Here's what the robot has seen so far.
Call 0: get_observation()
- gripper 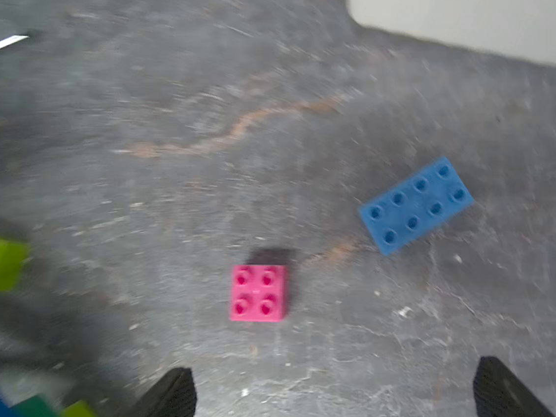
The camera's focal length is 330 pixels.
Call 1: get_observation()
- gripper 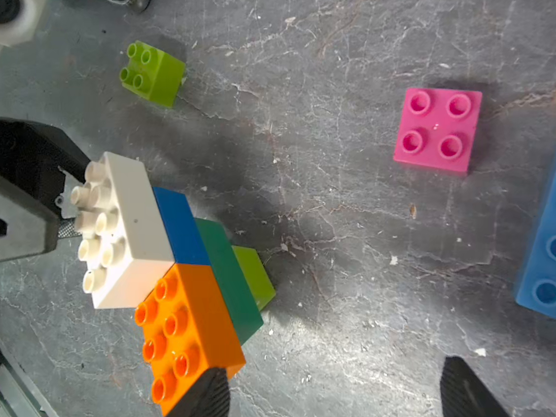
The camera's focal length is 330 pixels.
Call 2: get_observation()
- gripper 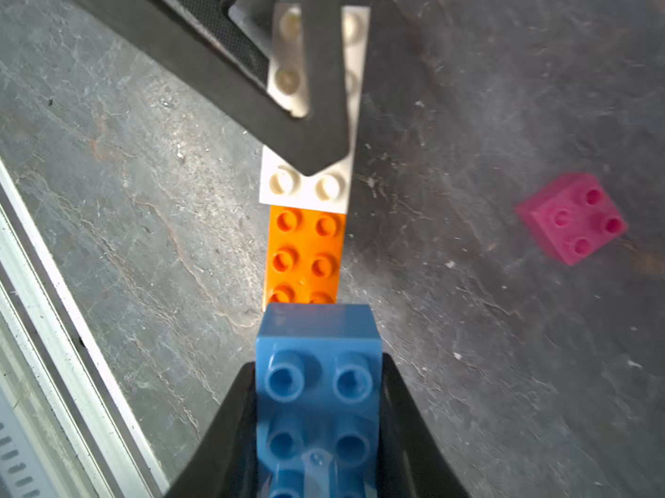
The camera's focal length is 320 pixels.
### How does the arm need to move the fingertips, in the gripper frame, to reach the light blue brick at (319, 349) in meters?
right by 0.002 meters / up by 0.025 meters / back by 0.008 meters

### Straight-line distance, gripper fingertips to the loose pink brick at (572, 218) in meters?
~0.146 meters

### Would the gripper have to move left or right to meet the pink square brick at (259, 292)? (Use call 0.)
left

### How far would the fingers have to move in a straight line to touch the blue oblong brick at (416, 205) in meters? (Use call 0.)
~0.133 meters

